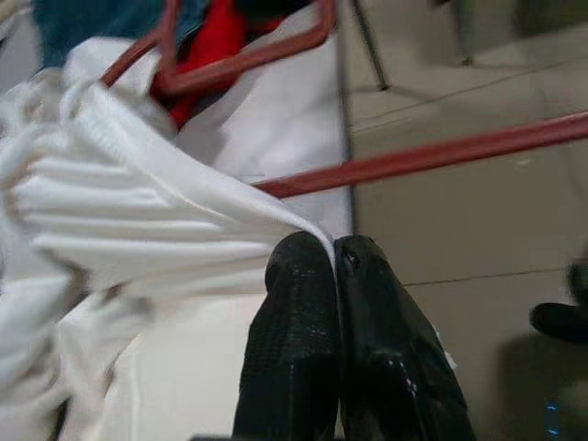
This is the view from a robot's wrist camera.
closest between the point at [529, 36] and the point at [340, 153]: The point at [340, 153].
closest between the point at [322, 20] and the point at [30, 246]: The point at [322, 20].
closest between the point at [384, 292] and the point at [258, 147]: The point at [384, 292].
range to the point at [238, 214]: 104 mm.
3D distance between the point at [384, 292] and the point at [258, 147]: 216 mm.
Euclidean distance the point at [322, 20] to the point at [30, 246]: 150 mm.
